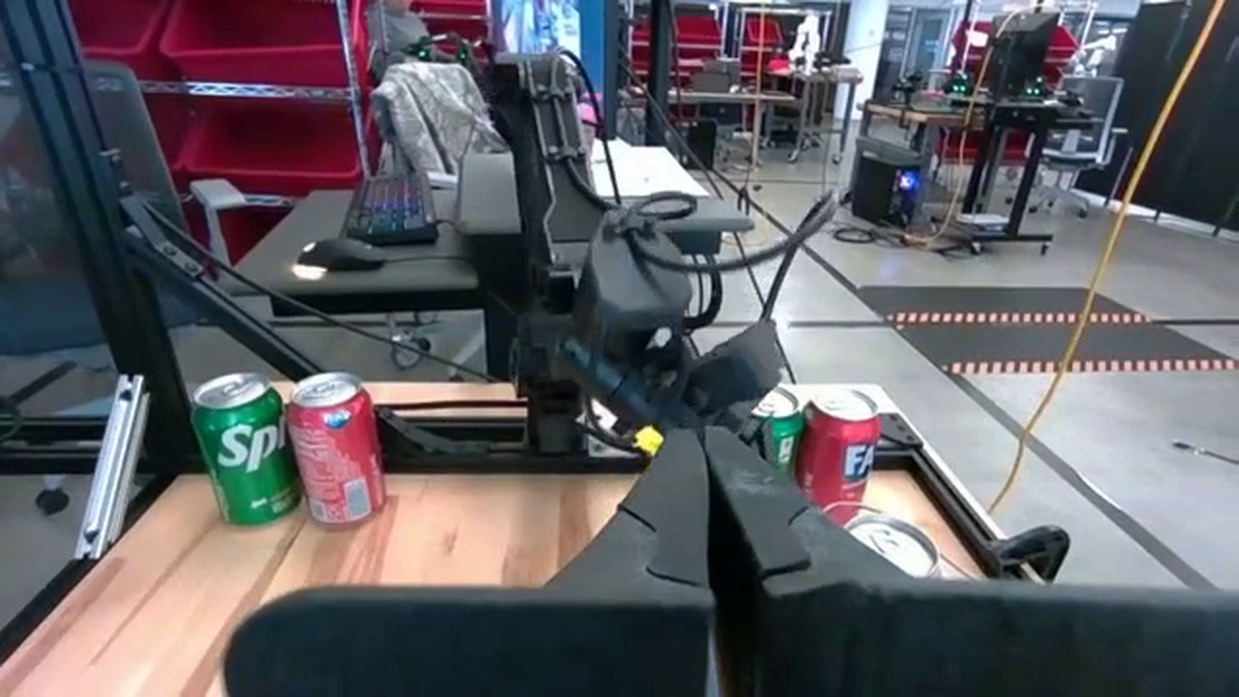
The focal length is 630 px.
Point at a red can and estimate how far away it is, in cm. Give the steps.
Pixel: (333, 428)
Edges: (322, 374), (349, 520)
Apparent span = sqrt((349 - 322)^2 + (520 - 374)^2) = 148 px
True span ≈ 12.8 cm
Distance = focal length * true span / apparent span = 630 * 12.8 / 148 = 54.5 cm
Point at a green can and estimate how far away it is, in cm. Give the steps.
Pixel: (239, 405)
Edges: (230, 376), (260, 524)
Apparent span = sqrt((260 - 230)^2 + (524 - 376)^2) = 151 px
True span ≈ 12.9 cm
Distance = focal length * true span / apparent span = 630 * 12.9 / 151 = 53.8 cm
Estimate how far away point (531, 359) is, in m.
0.561
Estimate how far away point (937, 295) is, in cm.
357.4
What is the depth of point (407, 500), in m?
0.580
